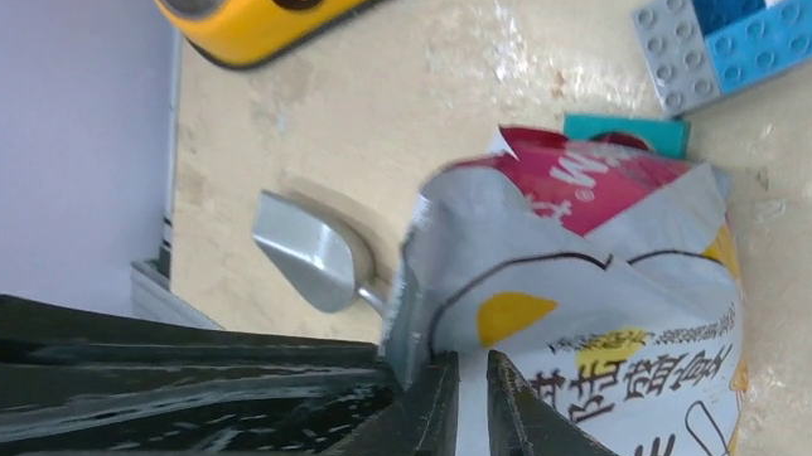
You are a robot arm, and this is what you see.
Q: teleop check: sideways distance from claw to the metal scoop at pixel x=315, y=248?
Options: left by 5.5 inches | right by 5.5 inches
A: left by 5.5 inches
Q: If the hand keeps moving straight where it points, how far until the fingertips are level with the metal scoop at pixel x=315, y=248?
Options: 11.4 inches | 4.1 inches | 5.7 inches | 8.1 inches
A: 11.4 inches
